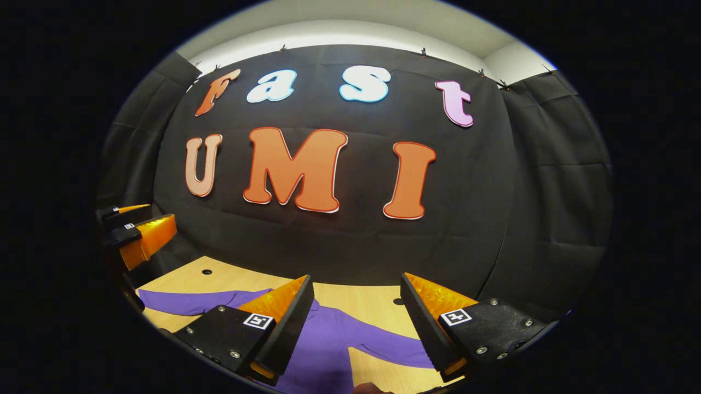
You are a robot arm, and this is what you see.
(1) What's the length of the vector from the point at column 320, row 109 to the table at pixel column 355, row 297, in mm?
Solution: 815mm
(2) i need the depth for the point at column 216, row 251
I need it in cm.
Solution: 63.1cm
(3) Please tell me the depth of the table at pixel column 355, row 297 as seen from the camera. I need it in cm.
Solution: 60.2cm
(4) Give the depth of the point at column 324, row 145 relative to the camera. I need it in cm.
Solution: 54.4cm
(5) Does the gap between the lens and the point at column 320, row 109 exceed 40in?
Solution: no
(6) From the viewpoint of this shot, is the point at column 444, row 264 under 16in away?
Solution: no
